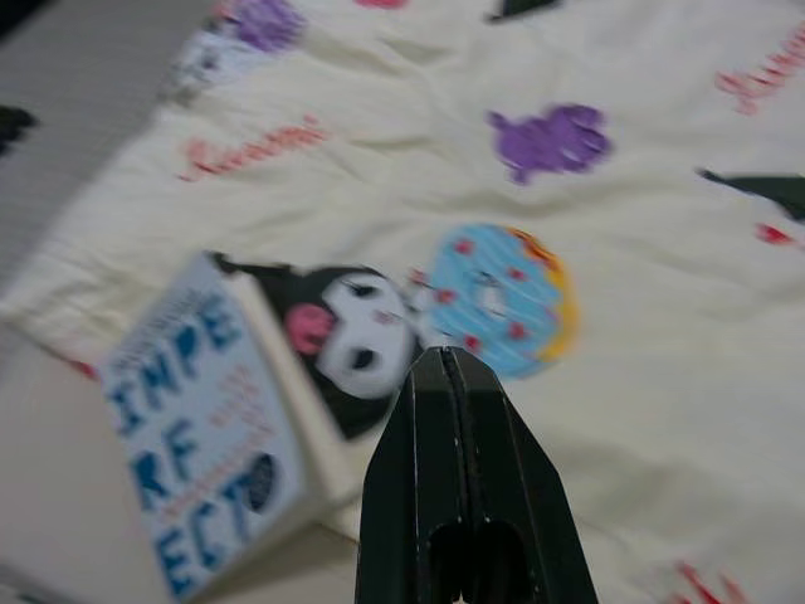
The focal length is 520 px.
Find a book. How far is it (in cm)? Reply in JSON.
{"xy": [230, 437], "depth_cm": 33.5}
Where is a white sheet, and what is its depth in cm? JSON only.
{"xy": [669, 415], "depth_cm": 32.4}
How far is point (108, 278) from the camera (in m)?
0.43
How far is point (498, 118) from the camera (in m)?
0.50
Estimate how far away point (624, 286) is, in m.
0.39
